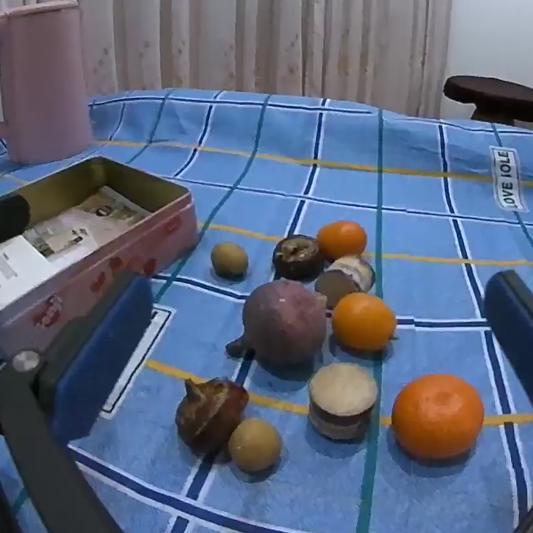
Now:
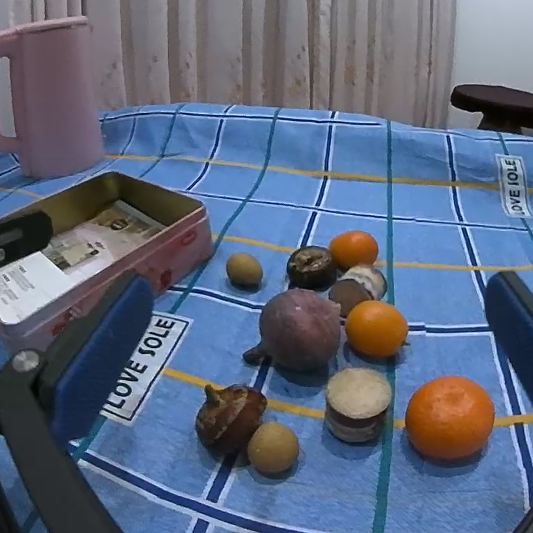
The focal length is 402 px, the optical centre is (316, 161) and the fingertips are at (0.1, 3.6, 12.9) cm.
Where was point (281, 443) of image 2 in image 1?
[263, 440]
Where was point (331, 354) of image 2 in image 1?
[317, 348]
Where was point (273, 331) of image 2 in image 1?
[256, 323]
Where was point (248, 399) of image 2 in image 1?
[228, 394]
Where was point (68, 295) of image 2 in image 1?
[49, 283]
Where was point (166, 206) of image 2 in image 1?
[152, 193]
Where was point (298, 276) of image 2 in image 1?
[284, 266]
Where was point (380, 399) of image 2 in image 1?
[366, 396]
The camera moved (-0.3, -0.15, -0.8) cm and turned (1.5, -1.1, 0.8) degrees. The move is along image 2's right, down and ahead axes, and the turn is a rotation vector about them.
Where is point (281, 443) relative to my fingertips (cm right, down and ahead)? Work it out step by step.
Same point in image 1: (263, 440)
Lens distortion: too large to triangulate
Estimated depth ≈ 15.4 cm
Right of the camera ≈ -1.6 cm
Down from the camera ≈ 13.2 cm
From the fingertips = (right, down, depth) - fingertips = (-1.6, 13.2, 15.4) - (0.1, 3.6, 12.9) = (-1.7, 9.6, 2.5) cm
Is that point where the fingertips would close? no
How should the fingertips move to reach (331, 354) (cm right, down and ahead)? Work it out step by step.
Same point in image 1: (317, 348)
Lens distortion: too large to triangulate
Estimated depth ≈ 21.2 cm
Right of the camera ≈ 0.9 cm
Down from the camera ≈ 11.1 cm
From the fingertips = (right, down, depth) - fingertips = (0.9, 11.1, 21.2) - (0.1, 3.6, 12.9) = (0.8, 7.5, 8.3) cm
Is that point where the fingertips would close? no
